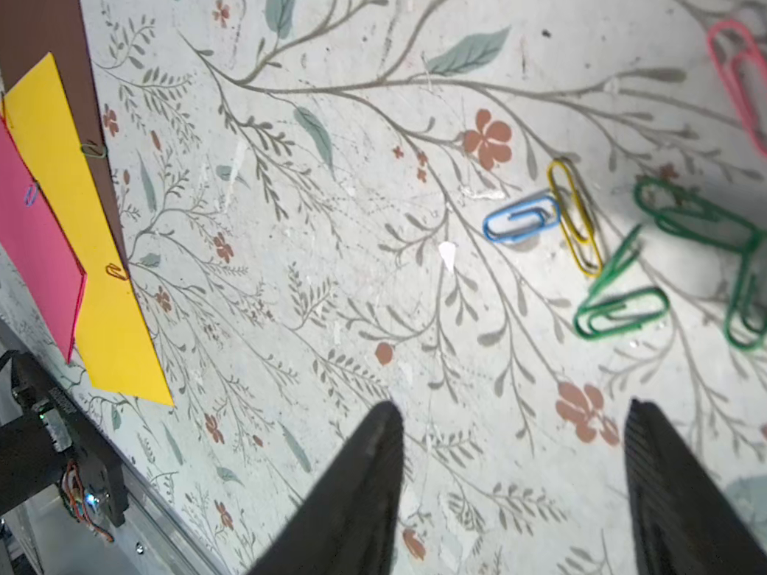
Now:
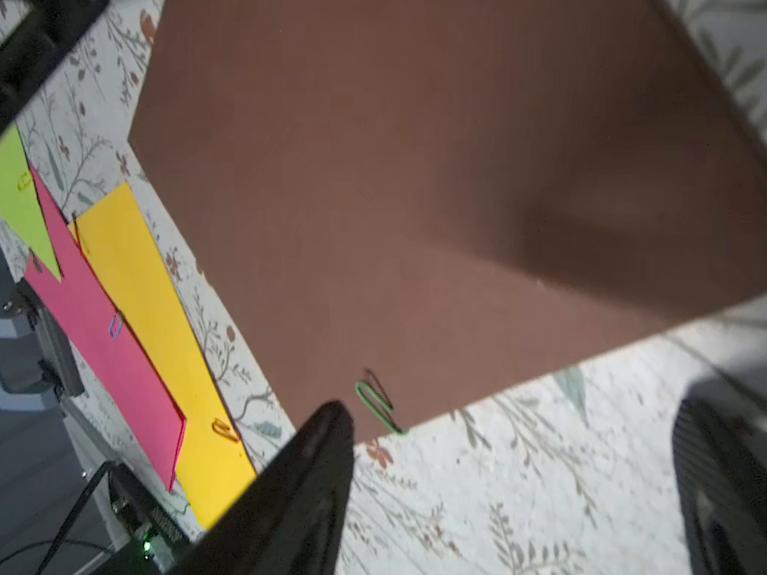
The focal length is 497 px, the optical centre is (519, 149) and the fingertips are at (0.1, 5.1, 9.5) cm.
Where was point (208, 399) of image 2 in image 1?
[105, 247]
